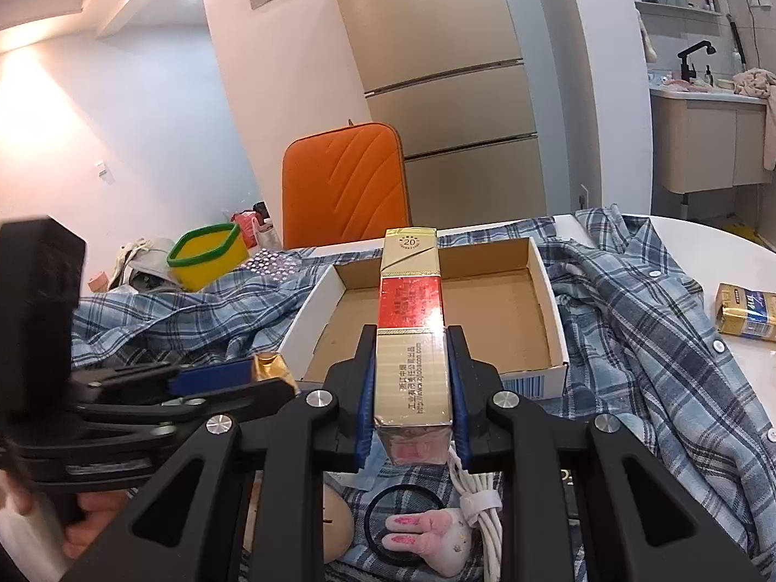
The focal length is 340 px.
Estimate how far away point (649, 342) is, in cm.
20.4
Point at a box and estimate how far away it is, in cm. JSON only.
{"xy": [496, 285], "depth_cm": 35.9}
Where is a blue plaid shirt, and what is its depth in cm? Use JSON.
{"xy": [647, 363], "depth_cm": 19.6}
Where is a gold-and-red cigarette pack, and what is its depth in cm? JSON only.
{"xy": [411, 396], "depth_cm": 9.2}
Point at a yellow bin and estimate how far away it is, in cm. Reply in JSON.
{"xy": [223, 243], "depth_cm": 46.7}
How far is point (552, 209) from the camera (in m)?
1.66
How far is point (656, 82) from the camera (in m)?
1.02
